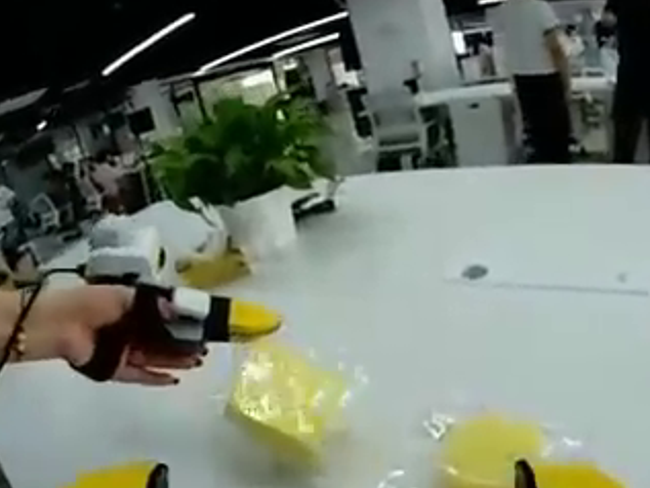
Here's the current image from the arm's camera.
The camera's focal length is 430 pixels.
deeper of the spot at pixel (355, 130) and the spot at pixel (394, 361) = The spot at pixel (355, 130).
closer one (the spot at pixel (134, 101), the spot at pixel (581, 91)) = The spot at pixel (581, 91).
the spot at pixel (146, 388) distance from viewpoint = 1.8 ft.
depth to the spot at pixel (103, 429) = 1.5 ft.
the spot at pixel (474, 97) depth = 9.9 ft.
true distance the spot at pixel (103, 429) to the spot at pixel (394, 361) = 1.2 ft.
